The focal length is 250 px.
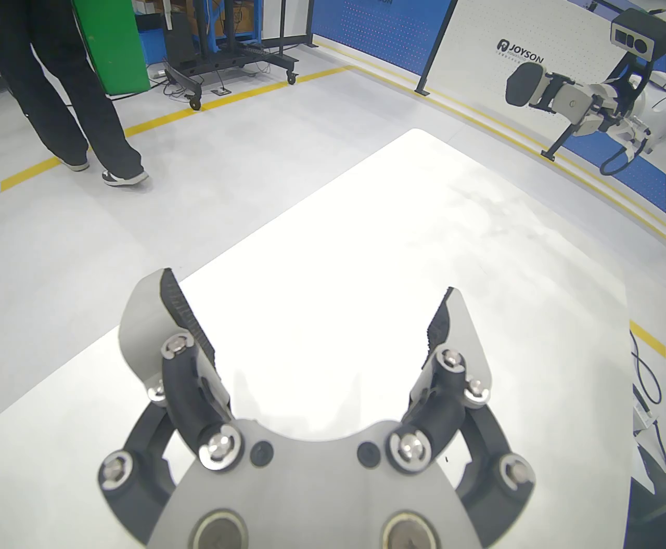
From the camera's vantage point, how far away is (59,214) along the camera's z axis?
1031 mm

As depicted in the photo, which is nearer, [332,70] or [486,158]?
[486,158]

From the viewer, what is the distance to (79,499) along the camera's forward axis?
16.2cm

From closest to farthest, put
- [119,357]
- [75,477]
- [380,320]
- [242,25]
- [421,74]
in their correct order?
[75,477] < [119,357] < [380,320] < [242,25] < [421,74]

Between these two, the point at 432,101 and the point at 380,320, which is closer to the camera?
the point at 380,320

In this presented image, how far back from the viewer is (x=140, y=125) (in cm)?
147.9

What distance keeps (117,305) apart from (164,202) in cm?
54.9

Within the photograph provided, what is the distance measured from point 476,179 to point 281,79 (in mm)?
2401

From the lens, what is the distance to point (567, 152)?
221.3cm

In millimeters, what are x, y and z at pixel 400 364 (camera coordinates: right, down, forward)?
(94, 98, 284)

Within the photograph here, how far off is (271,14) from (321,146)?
6.650ft

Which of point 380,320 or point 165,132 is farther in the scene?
point 165,132

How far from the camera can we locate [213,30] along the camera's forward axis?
1912 millimetres

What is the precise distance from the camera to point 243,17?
85.21 inches

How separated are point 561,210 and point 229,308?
2531 mm

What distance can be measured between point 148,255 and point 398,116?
2.277m

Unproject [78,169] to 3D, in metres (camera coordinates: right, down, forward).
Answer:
(-1.219, -0.556, 1.182)

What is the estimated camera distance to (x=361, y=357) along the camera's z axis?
10.97 inches

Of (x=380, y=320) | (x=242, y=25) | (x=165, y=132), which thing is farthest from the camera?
(x=242, y=25)

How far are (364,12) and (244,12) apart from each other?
1263 millimetres

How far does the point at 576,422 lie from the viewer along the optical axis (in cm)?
29.0

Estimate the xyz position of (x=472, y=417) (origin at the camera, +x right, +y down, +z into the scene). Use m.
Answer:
(0.051, 0.045, 0.079)

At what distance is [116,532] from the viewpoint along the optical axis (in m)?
0.157
